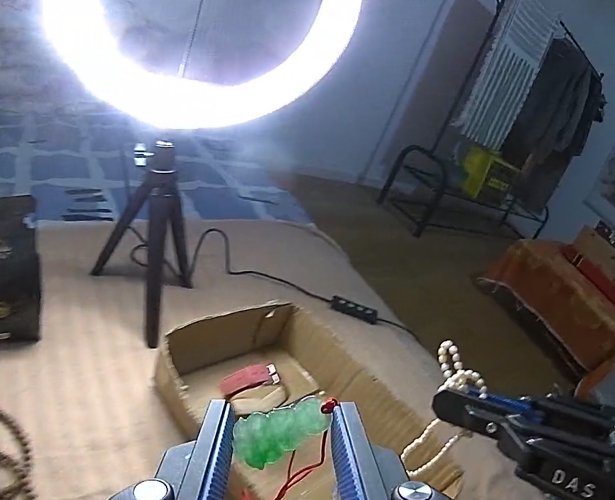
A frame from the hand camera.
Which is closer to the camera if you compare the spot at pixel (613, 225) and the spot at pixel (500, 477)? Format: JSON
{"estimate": "spot at pixel (500, 477)"}
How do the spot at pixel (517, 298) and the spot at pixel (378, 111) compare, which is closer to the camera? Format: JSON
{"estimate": "spot at pixel (517, 298)"}
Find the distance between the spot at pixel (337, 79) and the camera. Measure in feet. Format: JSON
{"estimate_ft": 6.2}
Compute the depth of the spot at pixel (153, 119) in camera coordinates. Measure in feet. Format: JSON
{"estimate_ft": 1.1}
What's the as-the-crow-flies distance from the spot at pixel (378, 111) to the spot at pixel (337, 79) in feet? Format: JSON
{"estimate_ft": 1.1}
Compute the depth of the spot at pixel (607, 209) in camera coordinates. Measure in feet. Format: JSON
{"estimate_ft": 8.7}
